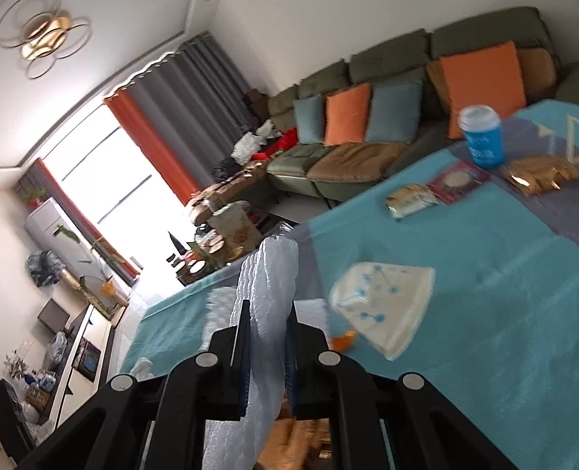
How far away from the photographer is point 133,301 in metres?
2.847

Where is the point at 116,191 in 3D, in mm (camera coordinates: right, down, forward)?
(-2402, -625, 3272)

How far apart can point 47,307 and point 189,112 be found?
2.965 metres

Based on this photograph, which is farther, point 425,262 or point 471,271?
point 425,262

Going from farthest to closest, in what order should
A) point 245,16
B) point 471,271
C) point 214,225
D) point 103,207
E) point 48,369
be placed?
point 103,207 > point 245,16 > point 48,369 > point 214,225 > point 471,271

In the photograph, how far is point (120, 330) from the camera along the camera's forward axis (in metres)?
2.379

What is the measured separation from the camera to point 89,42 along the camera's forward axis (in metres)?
1.492

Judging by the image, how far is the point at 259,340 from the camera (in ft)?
0.314

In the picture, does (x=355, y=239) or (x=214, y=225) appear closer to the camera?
(x=355, y=239)

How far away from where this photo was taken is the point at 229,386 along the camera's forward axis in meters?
0.067

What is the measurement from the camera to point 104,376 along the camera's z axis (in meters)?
1.723

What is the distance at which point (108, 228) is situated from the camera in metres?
3.310

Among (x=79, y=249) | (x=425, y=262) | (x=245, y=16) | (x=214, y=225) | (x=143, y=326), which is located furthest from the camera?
(x=79, y=249)

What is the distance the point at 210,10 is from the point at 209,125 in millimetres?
1635

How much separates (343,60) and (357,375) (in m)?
2.176

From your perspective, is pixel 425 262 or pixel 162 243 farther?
pixel 162 243

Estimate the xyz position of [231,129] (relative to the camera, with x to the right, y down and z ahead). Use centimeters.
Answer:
(-78.1, -146.7, 354.0)

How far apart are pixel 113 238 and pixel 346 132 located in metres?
3.407

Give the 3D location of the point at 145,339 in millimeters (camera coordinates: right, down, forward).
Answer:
(-237, 175, 389)

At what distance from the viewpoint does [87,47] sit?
60.93 inches

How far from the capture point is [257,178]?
231.6cm

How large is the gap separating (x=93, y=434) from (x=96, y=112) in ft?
13.753

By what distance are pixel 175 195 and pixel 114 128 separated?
53.41 inches
